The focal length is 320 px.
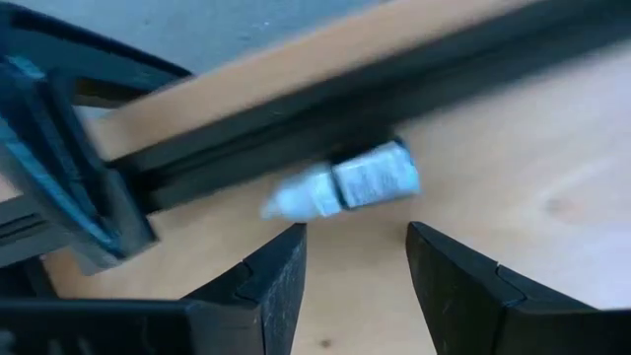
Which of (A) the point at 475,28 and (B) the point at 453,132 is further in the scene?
(B) the point at 453,132

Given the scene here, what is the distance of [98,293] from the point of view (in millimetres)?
129

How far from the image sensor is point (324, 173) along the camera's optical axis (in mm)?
103

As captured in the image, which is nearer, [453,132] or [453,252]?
[453,252]

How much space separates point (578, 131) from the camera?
0.10 meters

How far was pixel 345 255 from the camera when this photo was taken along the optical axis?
11.6 centimetres

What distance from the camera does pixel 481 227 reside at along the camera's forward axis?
0.361ft

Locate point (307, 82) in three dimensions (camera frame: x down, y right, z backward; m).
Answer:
(-0.034, -0.004, -0.109)

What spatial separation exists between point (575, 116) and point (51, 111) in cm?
15.7

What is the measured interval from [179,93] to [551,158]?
0.13m

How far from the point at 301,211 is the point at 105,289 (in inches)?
3.49

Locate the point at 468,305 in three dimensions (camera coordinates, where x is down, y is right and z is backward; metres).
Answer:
(0.026, 0.032, -0.067)

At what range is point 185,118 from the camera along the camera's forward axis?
11.5cm

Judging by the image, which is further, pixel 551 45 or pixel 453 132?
pixel 453 132

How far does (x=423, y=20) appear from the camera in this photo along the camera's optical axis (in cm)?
10.3

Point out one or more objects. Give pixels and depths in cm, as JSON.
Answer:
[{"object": "lone food coloring bottle", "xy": [344, 185], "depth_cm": 10.0}]

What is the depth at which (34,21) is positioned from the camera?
9.4 centimetres

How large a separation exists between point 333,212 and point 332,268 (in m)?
0.03
